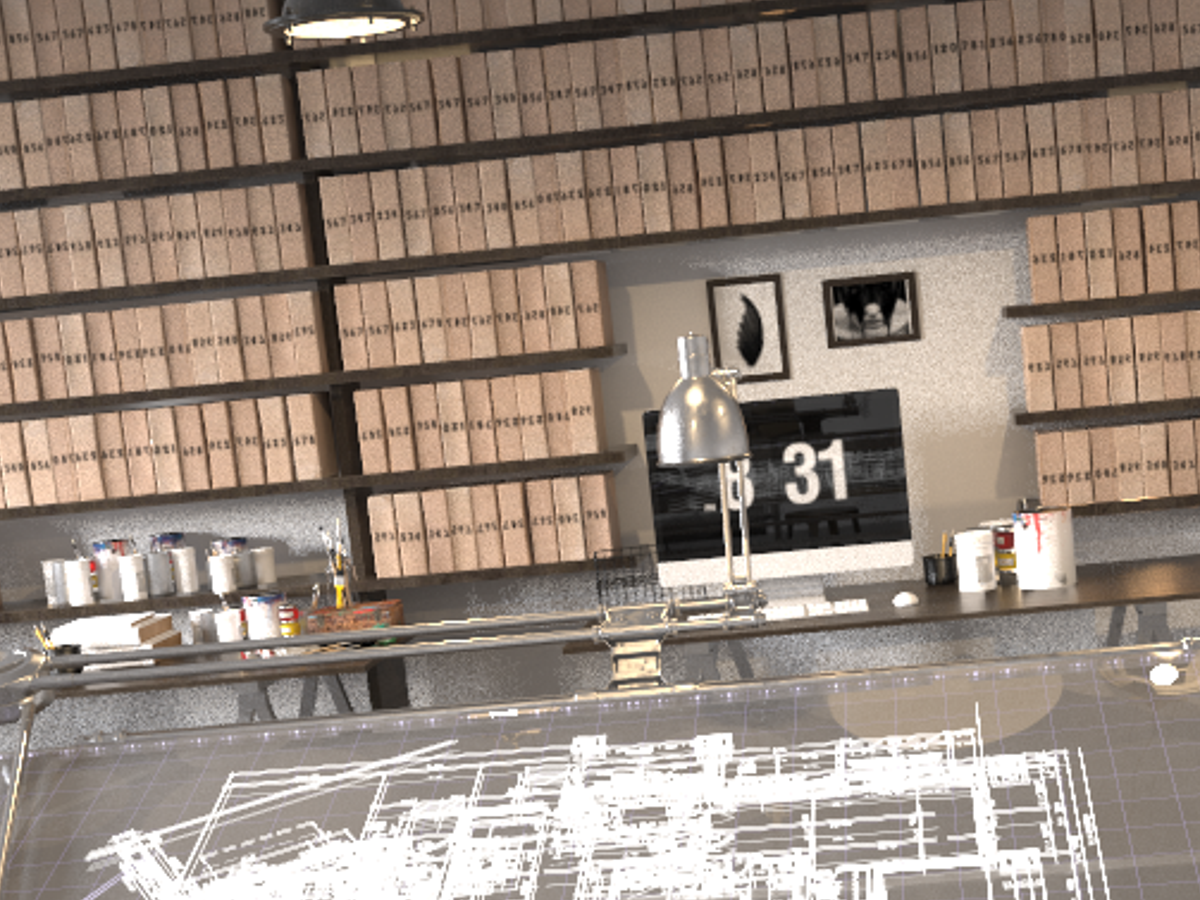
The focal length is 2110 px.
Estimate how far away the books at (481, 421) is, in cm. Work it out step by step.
Opposite edges: (476, 378), (484, 464)
Actual span: about 22.7 cm
Span in pixels = sqrt((484 - 476)^2 + (464 - 378)^2) = 86 px
Depth = focal length * actual span / span in pixels = 2110 * 22.7 / 86 = 556.9 cm
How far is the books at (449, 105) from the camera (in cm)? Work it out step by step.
Opposite edges: (444, 56), (448, 144)
Actual span: about 22.9 cm
Span in pixels = sqrt((448 - 444)^2 + (144 - 56)^2) = 88 px
Depth = focal length * actual span / span in pixels = 2110 * 22.9 / 88 = 549.1 cm
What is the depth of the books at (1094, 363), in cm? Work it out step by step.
Opposite edges: (1089, 319), (1096, 407)
Actual span: about 22.9 cm
Span in pixels = sqrt((1096 - 1089)^2 + (407 - 319)^2) = 88 px
Depth = focal length * actual span / span in pixels = 2110 * 22.9 / 88 = 549.1 cm
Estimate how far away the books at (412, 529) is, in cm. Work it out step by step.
Opposite edges: (407, 491), (414, 576)
Actual span: about 22.8 cm
Span in pixels = sqrt((414 - 407)^2 + (576 - 491)^2) = 85 px
Depth = focal length * actual span / span in pixels = 2110 * 22.8 / 85 = 566.0 cm
